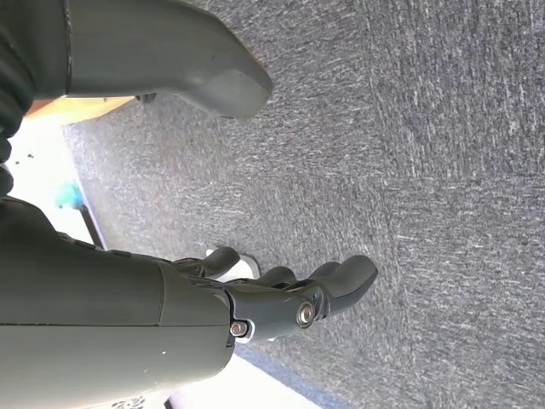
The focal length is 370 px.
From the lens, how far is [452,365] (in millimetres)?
751

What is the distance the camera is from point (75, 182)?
265.0 centimetres

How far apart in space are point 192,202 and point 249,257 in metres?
0.333

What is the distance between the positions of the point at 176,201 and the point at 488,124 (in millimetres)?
1203

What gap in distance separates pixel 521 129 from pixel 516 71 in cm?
7.8

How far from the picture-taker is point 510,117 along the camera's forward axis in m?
0.509

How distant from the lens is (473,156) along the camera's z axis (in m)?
0.567

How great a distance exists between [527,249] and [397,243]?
0.230 metres

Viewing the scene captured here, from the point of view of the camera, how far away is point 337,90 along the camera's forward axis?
2.328ft

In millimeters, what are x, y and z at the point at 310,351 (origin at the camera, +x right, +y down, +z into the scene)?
(120, 467, 1155)

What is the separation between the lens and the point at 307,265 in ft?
3.264

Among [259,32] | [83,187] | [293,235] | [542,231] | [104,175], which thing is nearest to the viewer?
[542,231]

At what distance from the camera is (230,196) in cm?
116.4

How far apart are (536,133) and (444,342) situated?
0.456 metres

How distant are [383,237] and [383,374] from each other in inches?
15.91

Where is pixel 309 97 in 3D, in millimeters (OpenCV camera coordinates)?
(78, -224, 771)

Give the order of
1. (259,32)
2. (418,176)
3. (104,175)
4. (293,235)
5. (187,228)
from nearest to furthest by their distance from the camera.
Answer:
(418,176) < (259,32) < (293,235) < (187,228) < (104,175)

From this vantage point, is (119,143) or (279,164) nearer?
(279,164)

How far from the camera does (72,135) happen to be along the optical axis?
2.335 meters

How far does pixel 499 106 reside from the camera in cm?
51.4

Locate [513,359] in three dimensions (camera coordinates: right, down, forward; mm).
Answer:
(430, 276, 643)

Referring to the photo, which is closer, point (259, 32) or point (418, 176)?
point (418, 176)

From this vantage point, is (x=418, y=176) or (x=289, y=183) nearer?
(x=418, y=176)
